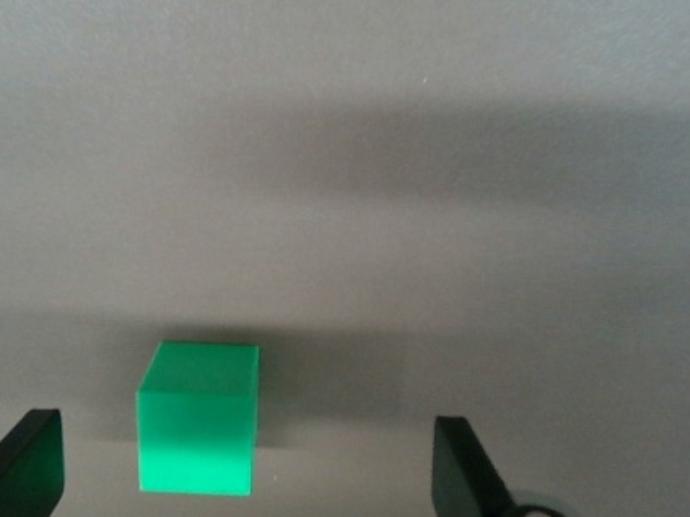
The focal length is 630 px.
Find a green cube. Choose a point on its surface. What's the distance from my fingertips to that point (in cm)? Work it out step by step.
Where the fingertips would meet: pixel (248, 454), depth ≈ 16.4 cm
Green cube: pixel (197, 418), depth ≈ 18.5 cm
Forward = object depth - fingertip depth = 18.5 - 16.4 = 2.1 cm
Right of the fingertips ≈ -1.6 cm
Down from the fingertips ≈ -0.3 cm
Total distance = √(forward² + right² + down²) = √(2.1² + (-1.6)² + (-0.3)²) = 2.7 cm
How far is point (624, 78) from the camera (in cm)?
18.6
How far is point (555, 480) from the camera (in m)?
0.220
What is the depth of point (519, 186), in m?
0.196
